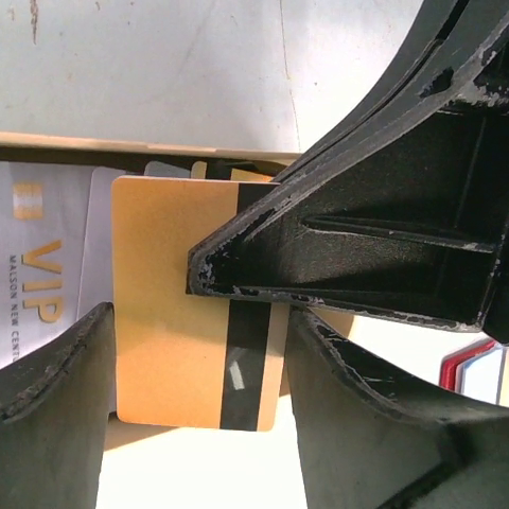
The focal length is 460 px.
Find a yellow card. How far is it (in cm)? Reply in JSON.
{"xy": [198, 344], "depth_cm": 13.7}
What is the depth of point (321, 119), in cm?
23.5
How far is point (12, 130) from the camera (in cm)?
15.8
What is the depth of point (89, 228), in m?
0.147
